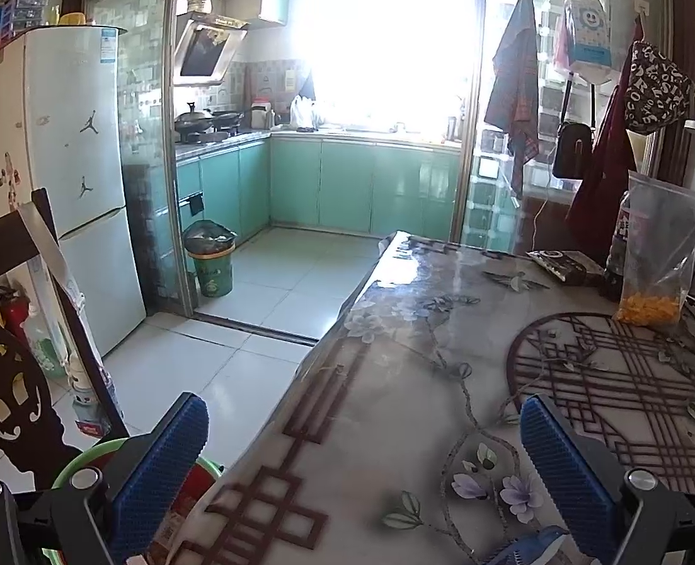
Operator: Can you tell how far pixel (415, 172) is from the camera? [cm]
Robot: Approximately 264.1 centimeters.
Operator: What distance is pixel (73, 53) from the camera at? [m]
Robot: About 1.021 meters from the camera.
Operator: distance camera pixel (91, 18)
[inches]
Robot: Approximately 52.0 inches.
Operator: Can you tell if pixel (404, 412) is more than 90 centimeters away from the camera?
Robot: Nope
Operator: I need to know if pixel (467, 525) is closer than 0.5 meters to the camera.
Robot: Yep
